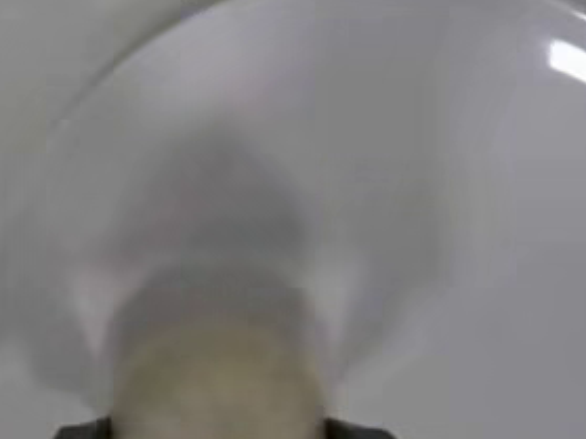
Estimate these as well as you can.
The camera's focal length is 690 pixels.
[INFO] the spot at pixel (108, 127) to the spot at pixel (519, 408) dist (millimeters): 186
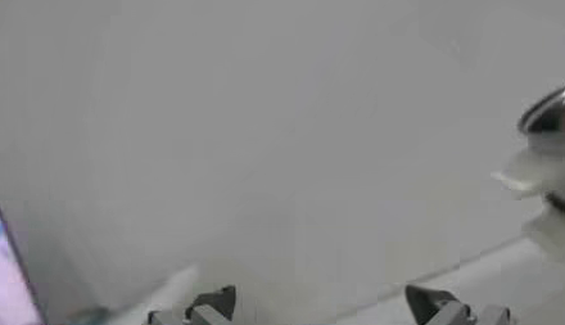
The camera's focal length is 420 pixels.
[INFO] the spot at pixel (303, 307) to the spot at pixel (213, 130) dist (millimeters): 340
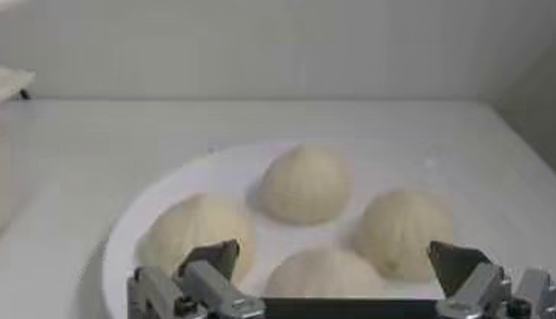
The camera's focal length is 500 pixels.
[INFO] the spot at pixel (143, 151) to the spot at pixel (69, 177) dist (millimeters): 87
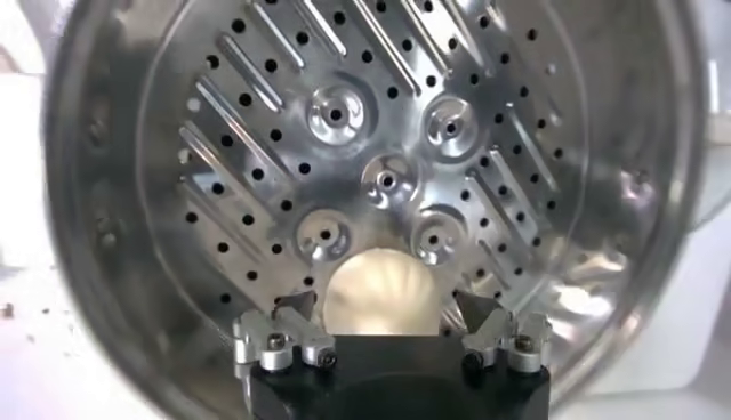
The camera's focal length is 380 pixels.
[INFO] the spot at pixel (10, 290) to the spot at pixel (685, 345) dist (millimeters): 799
